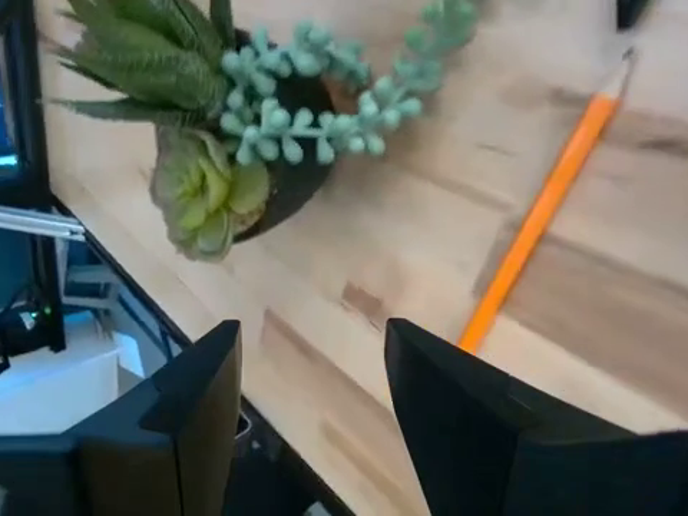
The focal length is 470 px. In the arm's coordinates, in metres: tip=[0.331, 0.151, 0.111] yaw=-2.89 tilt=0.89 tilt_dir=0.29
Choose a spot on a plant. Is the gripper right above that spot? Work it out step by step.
Plant: pixel (211, 192)
Spot straight below the gripper: (537, 237)
Offset right in the picture: about -0.101 m
Offset up in the picture: about 0.009 m
Picture right, in the arm's axes = (cos(yaw), sin(yaw)) = (cos(-2.89), sin(-2.89)) = (-0.969, -0.249)
Picture up, in the arm's axes = (-sin(yaw), cos(yaw)) = (0.249, -0.969)
Move = offset right * picture right + offset up * picture up = -0.101 * (-0.969, -0.249) + 0.009 * (0.249, -0.969) = (0.100, 0.016) m
New position = tip + move = (0.331, 0.151) + (0.100, 0.016) = (0.431, 0.167) m
Distance to move = sqrt(0.100^2 + 0.016^2) = 0.101 m
Lined up (within 0.02 m)? 0.101 >= 0.02, so no
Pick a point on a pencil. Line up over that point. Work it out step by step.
Pencil: pixel (605, 99)
Spot straight below the gripper: (537, 237)
Offset right in the picture: about 0.010 m
Offset up in the picture: about 0.050 m
Picture right, in the arm's axes = (cos(yaw), sin(yaw)) = (cos(-2.89), sin(-2.89)) = (-0.969, -0.249)
Picture up, in the arm's axes = (-sin(yaw), cos(yaw)) = (0.249, -0.969)
Move = offset right * picture right + offset up * picture up = 0.010 * (-0.969, -0.249) + 0.050 * (0.249, -0.969) = (0.003, -0.051) m
New position = tip + move = (0.331, 0.151) + (0.003, -0.051) = (0.334, 0.100) m
Distance to move = sqrt(0.003^2 + (-0.051)^2) = 0.051 m
Lined up before the move (within 0.02 m)? 0.051 >= 0.02, so no
